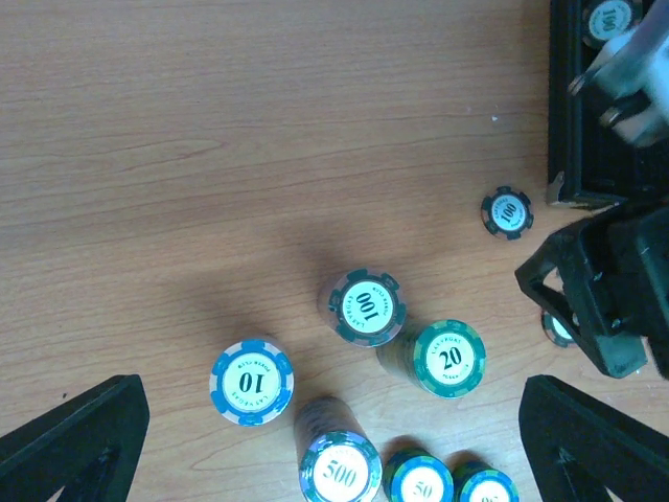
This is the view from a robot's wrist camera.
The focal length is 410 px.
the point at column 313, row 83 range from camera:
11.4 inches
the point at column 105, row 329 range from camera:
9.9 inches
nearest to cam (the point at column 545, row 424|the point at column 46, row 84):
the point at column 545, row 424
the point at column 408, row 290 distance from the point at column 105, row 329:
7.7 inches
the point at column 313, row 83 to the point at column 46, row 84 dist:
7.0 inches
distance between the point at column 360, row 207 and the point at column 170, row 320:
5.7 inches
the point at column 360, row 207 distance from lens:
11.1 inches
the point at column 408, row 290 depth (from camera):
11.0 inches
